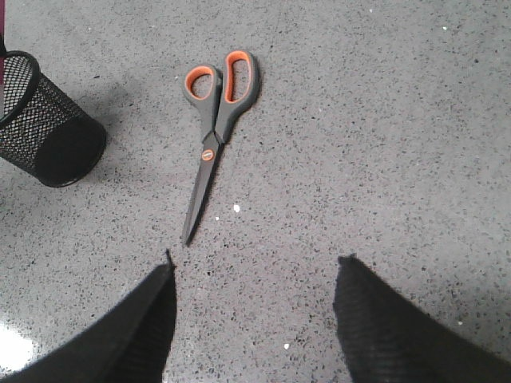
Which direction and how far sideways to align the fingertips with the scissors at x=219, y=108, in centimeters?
Left 3.3 cm
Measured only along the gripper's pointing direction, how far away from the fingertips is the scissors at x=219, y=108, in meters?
~0.260 m
